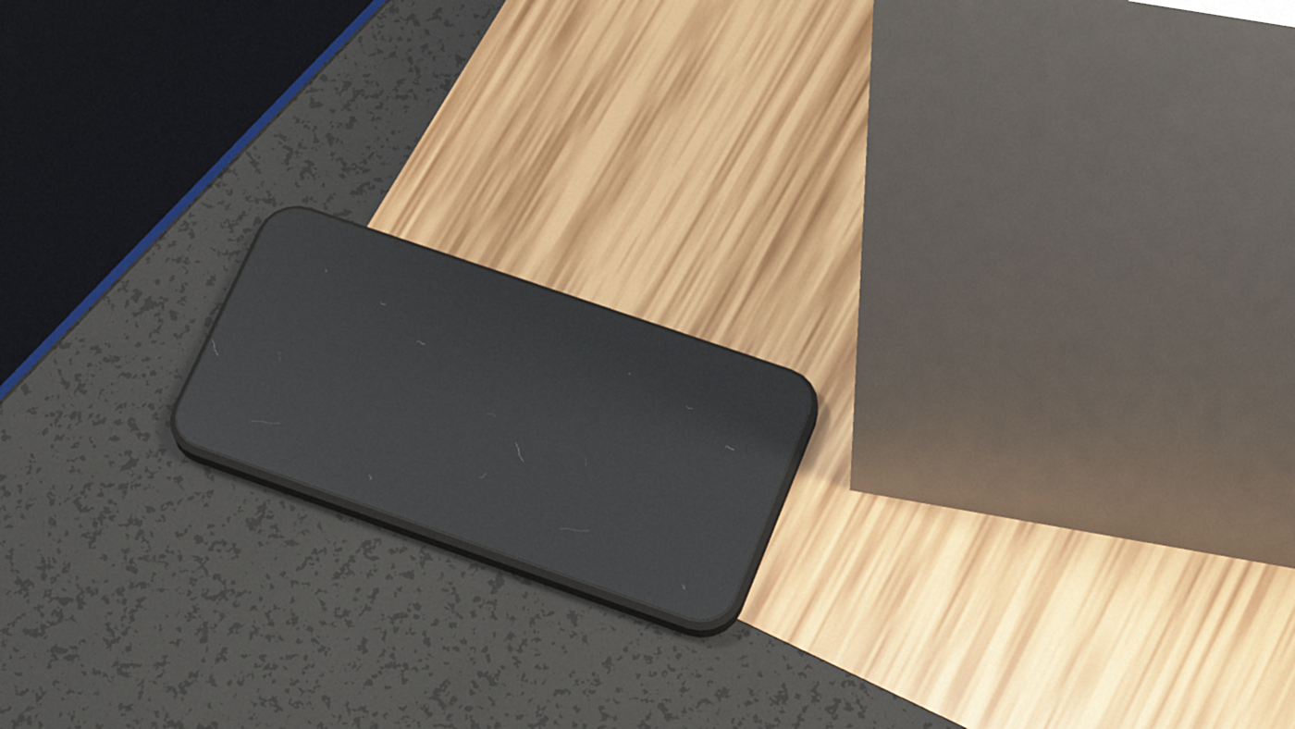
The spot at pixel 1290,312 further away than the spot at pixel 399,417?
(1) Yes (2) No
(2) No

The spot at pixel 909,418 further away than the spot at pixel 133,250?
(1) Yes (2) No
(2) No

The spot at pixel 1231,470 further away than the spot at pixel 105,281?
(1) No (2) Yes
(1) No

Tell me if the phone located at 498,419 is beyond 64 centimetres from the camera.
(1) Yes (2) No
(1) Yes

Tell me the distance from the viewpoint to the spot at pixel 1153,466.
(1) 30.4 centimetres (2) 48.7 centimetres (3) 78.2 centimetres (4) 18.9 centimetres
(3) 78.2 centimetres

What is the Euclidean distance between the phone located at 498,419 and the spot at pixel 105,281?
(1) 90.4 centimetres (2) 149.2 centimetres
(1) 90.4 centimetres

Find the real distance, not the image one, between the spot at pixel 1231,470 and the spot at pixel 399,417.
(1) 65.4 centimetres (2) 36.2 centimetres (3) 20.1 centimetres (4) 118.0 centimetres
(3) 20.1 centimetres

